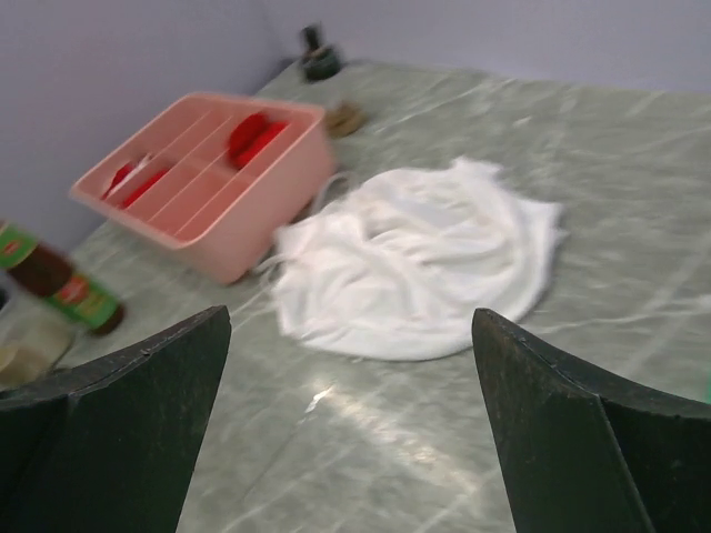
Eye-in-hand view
Measured from the camera, the farther of pixel 288,171 and pixel 157,64 is pixel 157,64.
Measured from the camera, the farther of pixel 140,474 and pixel 584,400 is pixel 140,474.
Measured from the camera, the farther of pixel 616,511 and pixel 134,171 is pixel 134,171.
The image puts pixel 123,265 at a depth of 577 mm.
From pixel 140,474 to pixel 584,400 it is 90 mm.
The distance of pixel 123,265 from pixel 288,171 is about 266 mm.
